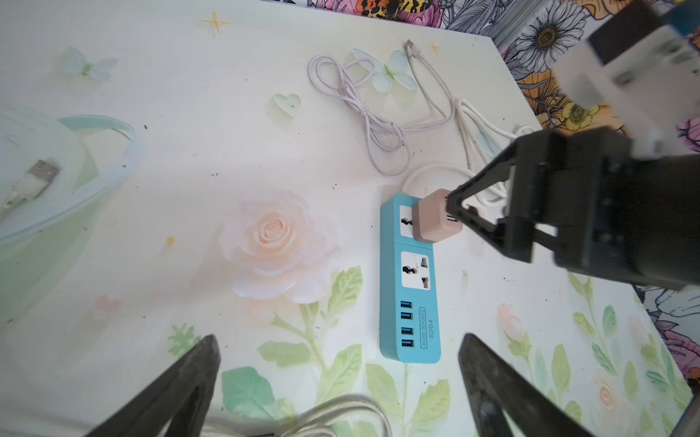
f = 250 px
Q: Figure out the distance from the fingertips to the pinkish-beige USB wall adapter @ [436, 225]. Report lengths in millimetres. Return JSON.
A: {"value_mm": 173}
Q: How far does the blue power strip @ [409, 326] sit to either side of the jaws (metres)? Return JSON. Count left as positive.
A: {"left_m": -0.063}
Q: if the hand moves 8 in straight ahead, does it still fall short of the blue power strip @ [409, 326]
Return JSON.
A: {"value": false}
